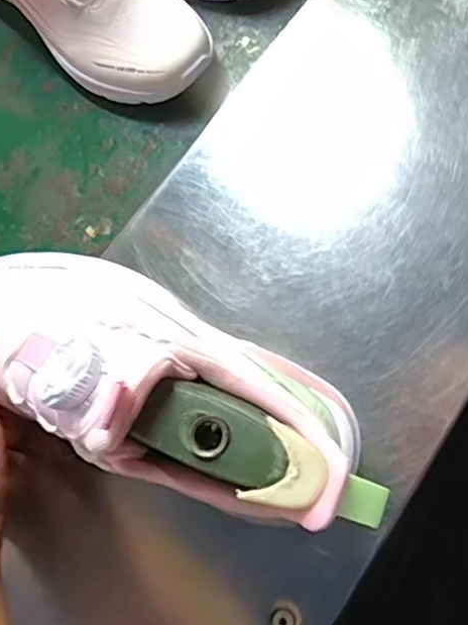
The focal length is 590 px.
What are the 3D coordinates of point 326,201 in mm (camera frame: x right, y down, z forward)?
(60, -71, 370)

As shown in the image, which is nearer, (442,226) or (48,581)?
(442,226)

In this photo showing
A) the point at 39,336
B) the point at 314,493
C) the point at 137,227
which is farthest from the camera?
the point at 137,227

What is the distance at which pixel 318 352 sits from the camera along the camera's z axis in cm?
36.3

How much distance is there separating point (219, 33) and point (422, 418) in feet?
1.024

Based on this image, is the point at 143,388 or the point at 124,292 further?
the point at 124,292

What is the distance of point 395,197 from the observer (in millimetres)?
362

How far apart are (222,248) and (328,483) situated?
17.8 cm

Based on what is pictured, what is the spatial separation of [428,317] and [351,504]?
0.452 feet

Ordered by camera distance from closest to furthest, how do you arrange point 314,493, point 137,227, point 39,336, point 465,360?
point 314,493
point 39,336
point 465,360
point 137,227

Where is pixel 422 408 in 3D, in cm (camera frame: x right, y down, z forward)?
(11.0, 5.5, 34.5)

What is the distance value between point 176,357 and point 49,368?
50 millimetres

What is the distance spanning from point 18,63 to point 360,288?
0.313m

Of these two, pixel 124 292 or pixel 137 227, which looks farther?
pixel 137 227

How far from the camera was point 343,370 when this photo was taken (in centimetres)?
35.9

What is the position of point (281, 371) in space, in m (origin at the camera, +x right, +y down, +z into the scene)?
(0.026, 0.029, 0.317)

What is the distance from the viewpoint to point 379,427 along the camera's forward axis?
35.0 centimetres

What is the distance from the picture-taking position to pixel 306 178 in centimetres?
37.4

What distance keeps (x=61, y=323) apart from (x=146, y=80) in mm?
186

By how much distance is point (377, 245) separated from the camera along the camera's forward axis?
0.361m

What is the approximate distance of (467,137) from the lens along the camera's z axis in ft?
1.164

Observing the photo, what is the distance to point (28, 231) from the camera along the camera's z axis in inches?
17.21

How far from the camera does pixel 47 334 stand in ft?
1.011
